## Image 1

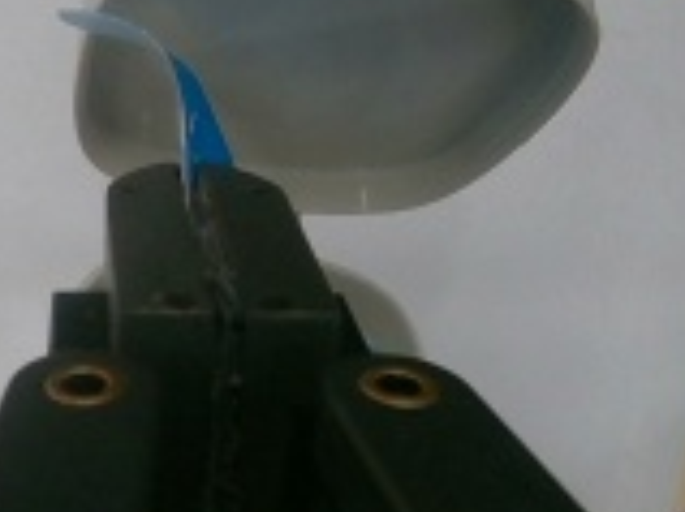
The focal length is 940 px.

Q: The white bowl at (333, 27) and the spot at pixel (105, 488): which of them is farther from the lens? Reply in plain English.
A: The white bowl at (333, 27) is the more distant one.
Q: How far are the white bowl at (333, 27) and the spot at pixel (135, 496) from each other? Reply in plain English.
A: Just about 95 mm.
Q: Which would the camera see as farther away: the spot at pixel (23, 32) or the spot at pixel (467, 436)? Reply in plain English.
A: My answer is the spot at pixel (23, 32).
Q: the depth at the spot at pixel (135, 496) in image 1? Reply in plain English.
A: Roughly 65 mm from the viewpoint.
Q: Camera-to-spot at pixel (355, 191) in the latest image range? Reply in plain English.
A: I'd say 188 mm.
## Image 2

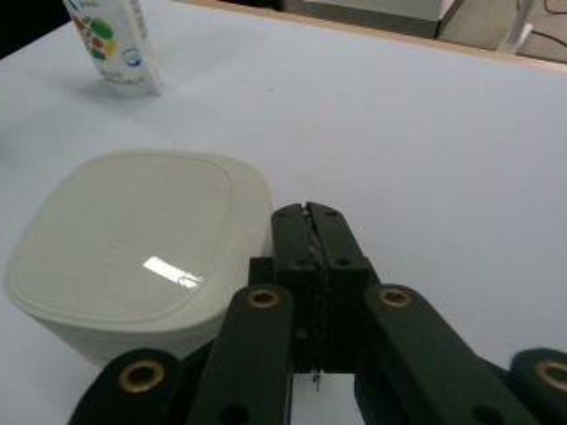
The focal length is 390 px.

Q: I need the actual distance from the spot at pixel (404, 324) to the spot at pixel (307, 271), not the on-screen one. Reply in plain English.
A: It's about 23 mm.
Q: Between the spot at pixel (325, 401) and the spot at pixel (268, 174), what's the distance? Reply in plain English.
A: My estimate is 165 mm.
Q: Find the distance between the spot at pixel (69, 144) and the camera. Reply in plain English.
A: I'd say 342 mm.
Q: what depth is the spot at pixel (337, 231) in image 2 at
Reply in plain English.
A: 98 mm.
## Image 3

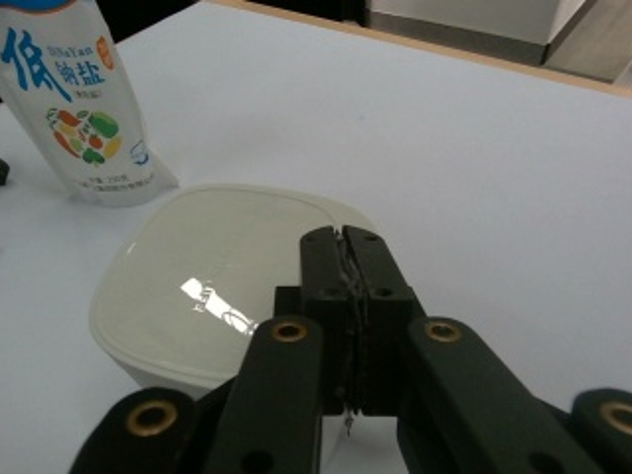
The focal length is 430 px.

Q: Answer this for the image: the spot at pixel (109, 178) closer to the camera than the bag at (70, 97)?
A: No.
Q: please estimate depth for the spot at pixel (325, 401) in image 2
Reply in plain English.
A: Roughly 195 mm from the viewpoint.
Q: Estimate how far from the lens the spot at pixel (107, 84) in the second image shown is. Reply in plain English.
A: About 375 mm from the camera.
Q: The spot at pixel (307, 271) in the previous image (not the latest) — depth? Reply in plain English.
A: Maybe 82 mm.
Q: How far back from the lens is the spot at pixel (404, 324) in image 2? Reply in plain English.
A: Looks like 66 mm.
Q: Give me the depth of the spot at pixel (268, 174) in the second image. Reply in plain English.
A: The spot at pixel (268, 174) in the second image sits about 298 mm away.
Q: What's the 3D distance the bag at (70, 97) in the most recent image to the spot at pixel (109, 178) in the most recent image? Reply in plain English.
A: Close to 62 mm.
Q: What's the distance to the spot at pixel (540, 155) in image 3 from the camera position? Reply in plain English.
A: 320 mm from the camera.
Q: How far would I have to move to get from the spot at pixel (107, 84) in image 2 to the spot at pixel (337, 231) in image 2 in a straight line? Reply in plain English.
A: Best guess: 361 mm.
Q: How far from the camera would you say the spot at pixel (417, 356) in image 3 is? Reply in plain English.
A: I'd estimate 69 mm.
